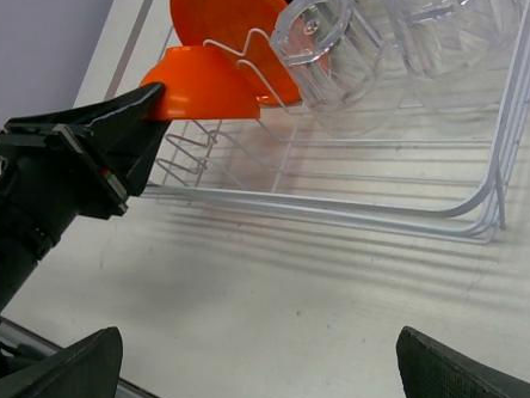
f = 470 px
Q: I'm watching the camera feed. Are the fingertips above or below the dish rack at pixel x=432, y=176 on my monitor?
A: Below.
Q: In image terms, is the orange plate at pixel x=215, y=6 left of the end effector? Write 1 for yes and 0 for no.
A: 1
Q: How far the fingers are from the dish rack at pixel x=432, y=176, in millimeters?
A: 263 millimeters.
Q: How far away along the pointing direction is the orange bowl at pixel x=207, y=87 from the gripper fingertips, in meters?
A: 0.257 meters.
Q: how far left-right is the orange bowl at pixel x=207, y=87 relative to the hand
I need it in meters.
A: Left 0.040 meters.
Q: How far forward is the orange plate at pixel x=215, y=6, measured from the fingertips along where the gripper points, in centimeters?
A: 35.7 centimeters.
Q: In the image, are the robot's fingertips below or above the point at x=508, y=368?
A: Above.
